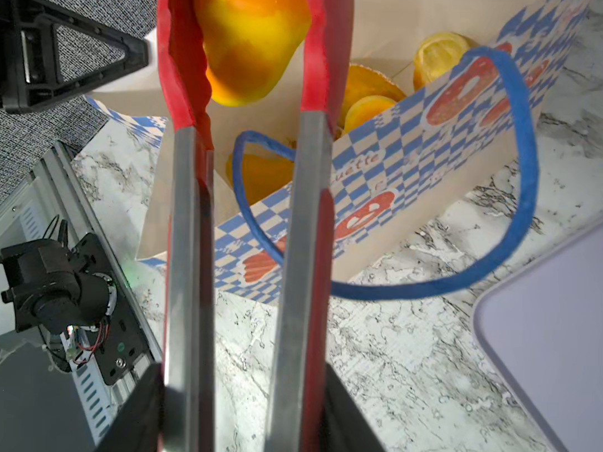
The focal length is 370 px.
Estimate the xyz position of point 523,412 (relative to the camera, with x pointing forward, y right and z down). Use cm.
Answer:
(36.4, 17.7, 13.9)

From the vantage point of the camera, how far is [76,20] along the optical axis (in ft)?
0.656

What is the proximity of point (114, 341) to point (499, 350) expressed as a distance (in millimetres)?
435

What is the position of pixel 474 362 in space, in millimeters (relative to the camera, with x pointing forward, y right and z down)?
(382, 149, 109)

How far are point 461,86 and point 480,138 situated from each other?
0.115 meters

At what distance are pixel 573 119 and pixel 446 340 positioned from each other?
23.7cm

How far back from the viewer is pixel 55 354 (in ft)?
1.676

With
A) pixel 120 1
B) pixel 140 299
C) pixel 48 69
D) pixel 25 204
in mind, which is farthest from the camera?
pixel 25 204

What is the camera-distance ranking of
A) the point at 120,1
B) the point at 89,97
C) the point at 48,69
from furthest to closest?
1. the point at 120,1
2. the point at 89,97
3. the point at 48,69

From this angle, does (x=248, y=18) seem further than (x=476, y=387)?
No

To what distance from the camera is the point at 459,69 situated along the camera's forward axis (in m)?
0.171

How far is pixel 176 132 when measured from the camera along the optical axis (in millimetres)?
89

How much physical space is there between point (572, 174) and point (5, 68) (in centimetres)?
47.2

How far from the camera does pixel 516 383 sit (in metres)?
0.367

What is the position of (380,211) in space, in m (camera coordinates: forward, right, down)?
(0.294, 0.056, -0.012)

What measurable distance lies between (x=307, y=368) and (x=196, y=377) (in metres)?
0.023

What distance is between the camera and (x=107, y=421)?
0.463m

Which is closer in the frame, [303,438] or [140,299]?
[303,438]

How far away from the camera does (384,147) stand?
0.646ft

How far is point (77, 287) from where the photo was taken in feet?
1.394

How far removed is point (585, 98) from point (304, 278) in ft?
1.464

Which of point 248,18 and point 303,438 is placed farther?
point 248,18

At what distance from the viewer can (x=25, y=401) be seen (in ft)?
1.666
